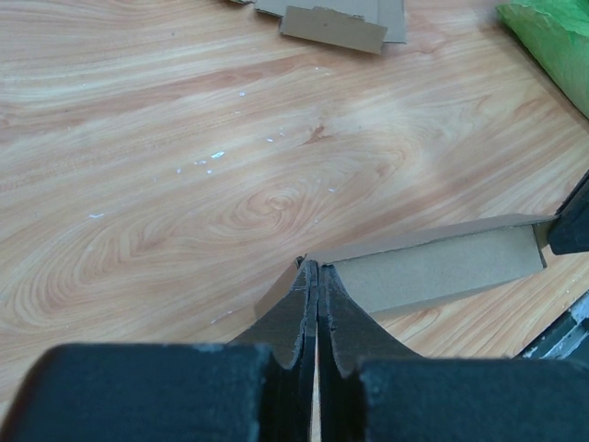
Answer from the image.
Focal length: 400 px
**Judging from the image, how far is the spot at pixel (3,327) from the spot at pixel (523,281)? Use millimetres. Just the number.**
324

**The spot at pixel (164,202) — depth? Use millimetres. Just the number.**
237

**Depth reading at the spot at pixel (523,281)? Use millimetres. Just the number.**
289

**Is the spot at pixel (106,186) nearer to the camera than the spot at pixel (476,162), or the other way round?**
spot at pixel (106,186)

**Pick the nearer of the spot at pixel (3,327) and the spot at pixel (152,168).**
spot at pixel (3,327)

**Length of the straight line joining the spot at pixel (106,186) and the spot at pixel (152,168)? Use millimetres. Just the number.**
27

**is the spot at pixel (175,75) further away than 540 mm from cam**
No

